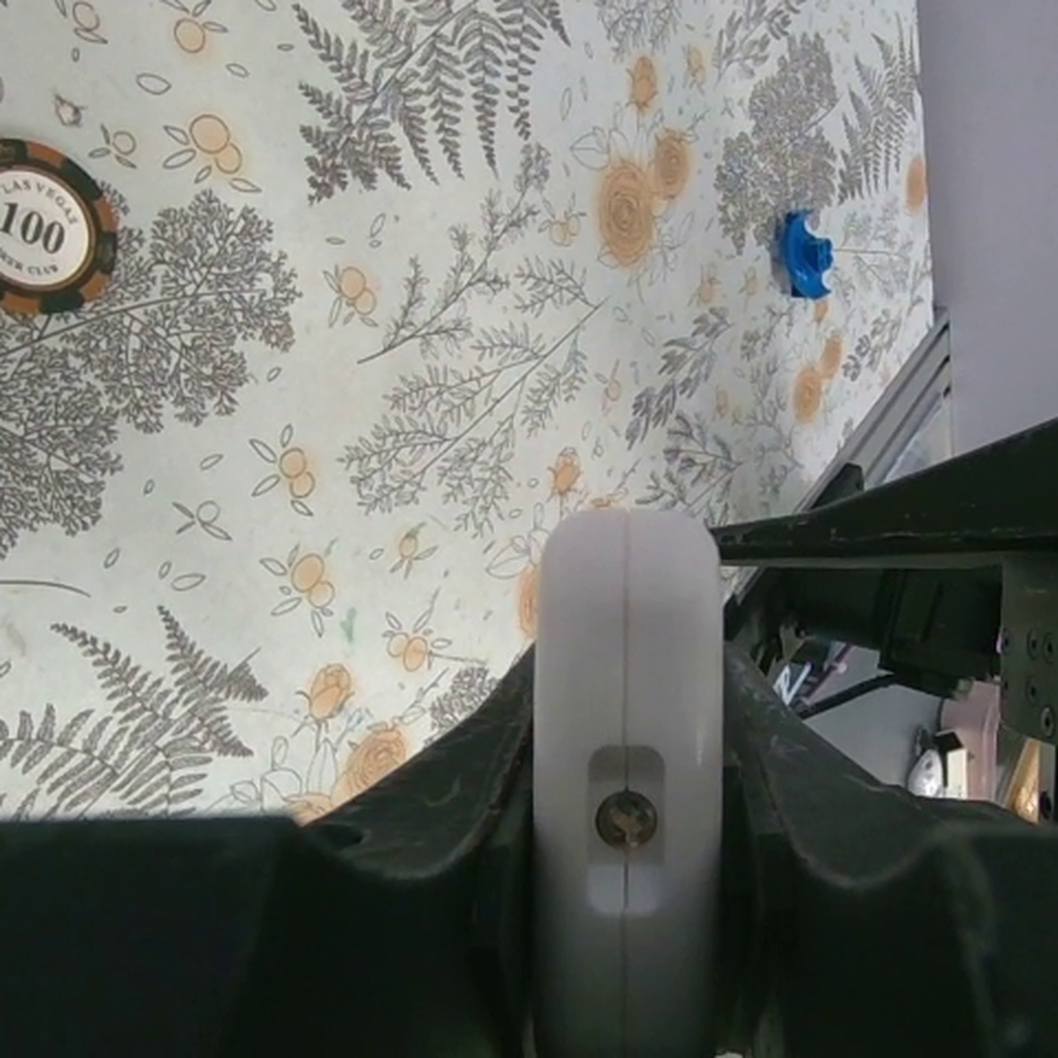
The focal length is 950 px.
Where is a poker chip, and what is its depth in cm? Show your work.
Location: (23, 225)
Edge pixels: (23, 142), (23, 314)
Span in the image = 314 - 142 = 172 px
Real span ≈ 3.9 cm
Distance = focal length · real span / span in the image = 950 · 3.9 / 172 = 21.5 cm
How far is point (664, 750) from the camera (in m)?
0.084
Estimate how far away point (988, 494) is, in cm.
16.1
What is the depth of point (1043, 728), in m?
0.191
